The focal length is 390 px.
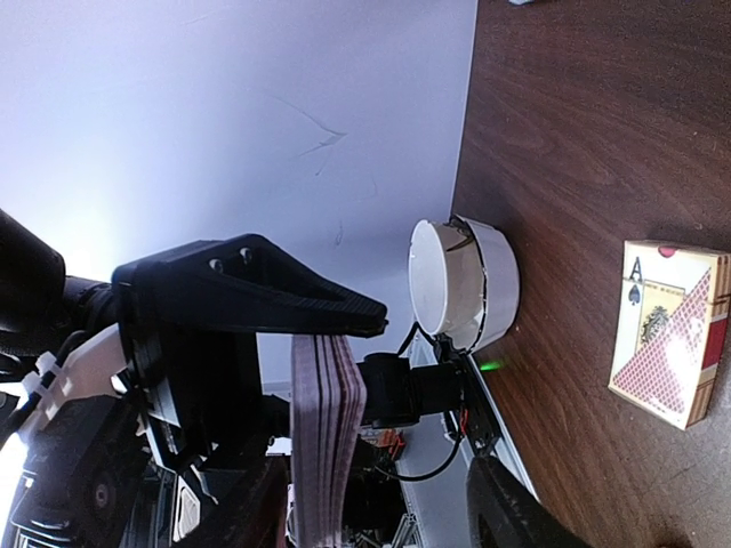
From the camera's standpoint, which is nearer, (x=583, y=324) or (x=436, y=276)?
(x=583, y=324)

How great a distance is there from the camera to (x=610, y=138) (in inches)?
8.34

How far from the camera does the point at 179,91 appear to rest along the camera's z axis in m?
0.413

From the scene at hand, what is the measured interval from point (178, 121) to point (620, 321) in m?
0.515

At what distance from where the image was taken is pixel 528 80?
0.293 metres

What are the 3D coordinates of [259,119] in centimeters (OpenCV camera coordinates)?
(-14.2, -19.3, 45.5)

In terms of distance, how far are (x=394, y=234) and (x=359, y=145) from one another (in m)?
0.150

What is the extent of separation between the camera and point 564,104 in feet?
0.828

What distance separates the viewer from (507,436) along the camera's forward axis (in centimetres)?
36.8

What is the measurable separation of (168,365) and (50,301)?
0.082m

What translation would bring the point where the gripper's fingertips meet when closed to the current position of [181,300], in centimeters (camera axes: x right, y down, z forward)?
(-6.8, -4.4, 3.1)

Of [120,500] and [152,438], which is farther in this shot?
[152,438]

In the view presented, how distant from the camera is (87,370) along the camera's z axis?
0.371 ft

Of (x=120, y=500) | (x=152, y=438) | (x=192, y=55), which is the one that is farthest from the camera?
(x=192, y=55)

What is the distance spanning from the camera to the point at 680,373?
14.9cm

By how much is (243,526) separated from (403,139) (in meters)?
0.491

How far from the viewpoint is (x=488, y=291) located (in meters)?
0.328

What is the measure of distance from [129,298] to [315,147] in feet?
1.314

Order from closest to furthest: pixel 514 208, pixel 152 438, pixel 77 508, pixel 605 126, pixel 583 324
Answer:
pixel 77 508, pixel 152 438, pixel 605 126, pixel 583 324, pixel 514 208

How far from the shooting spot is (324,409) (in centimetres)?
9.0

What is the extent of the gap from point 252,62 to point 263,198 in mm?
187

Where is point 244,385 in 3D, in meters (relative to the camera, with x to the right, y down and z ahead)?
(-0.064, 0.058, 0.183)

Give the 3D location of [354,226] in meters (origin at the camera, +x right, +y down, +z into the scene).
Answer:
(-0.024, -0.064, 0.564)

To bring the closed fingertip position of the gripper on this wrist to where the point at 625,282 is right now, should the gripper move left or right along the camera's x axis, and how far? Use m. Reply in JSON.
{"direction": "right", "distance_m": 0.145}

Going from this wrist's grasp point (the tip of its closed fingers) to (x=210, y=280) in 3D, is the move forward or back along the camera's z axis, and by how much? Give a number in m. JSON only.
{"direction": "forward", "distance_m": 0.031}

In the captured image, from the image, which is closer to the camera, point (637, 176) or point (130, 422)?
point (130, 422)

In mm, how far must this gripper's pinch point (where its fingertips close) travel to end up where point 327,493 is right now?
15
